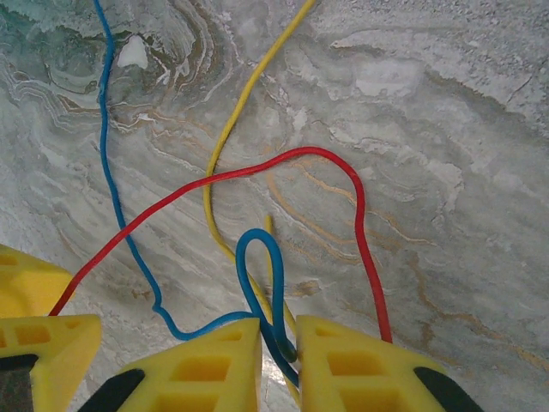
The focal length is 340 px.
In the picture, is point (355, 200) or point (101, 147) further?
point (101, 147)

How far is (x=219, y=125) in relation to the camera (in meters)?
0.156

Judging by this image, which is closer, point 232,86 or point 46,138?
point 232,86

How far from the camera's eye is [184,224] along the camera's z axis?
0.161 meters

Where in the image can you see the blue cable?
(108, 172)

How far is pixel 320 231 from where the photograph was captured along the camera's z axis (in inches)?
5.35

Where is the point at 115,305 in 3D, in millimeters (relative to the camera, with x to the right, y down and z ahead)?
(-84, 52, 175)

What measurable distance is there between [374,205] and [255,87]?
0.074 meters

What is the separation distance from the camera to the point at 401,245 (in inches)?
4.89

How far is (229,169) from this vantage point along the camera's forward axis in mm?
153

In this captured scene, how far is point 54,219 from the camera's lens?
7.69 inches

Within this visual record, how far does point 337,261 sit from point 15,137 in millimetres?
218

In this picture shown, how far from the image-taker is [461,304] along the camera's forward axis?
0.116m

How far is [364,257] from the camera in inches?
5.05

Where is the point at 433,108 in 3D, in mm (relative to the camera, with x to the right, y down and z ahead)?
(58, -36, 122)

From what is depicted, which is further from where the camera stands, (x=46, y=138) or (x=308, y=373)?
(x=46, y=138)

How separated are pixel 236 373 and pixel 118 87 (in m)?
0.172

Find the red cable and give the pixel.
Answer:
[300,153]

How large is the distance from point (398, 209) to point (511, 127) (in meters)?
0.046
